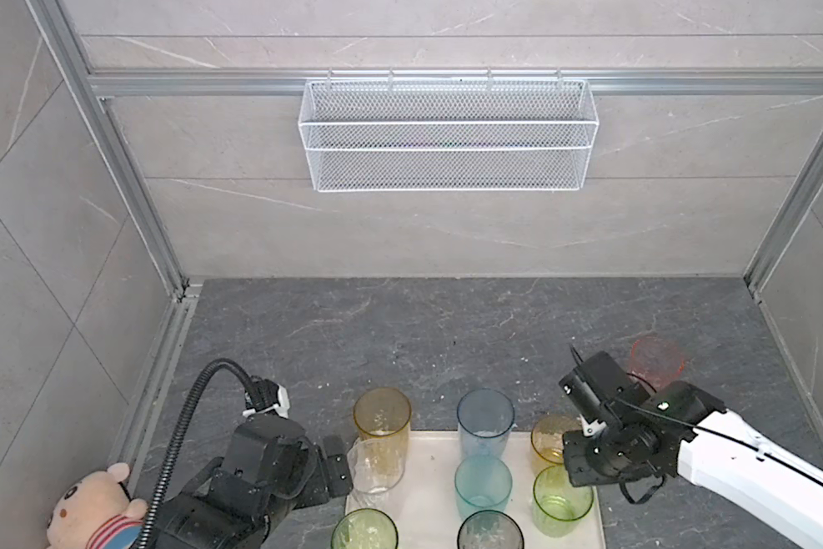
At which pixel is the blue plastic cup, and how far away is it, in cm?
(487, 413), 90.3 cm
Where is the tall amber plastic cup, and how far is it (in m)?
(382, 437), 0.860 m
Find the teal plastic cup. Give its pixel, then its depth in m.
(481, 481), 0.917 m
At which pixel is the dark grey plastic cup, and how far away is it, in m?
(491, 545), 0.719 m
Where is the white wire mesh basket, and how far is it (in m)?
(382, 145), 0.900 m
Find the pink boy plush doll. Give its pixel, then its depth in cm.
(79, 525), 84.1 cm
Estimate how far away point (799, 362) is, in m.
1.16
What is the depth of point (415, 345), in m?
1.13
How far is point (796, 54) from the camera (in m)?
0.93
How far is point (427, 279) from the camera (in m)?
1.24
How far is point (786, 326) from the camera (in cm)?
120.1
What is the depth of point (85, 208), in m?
0.98
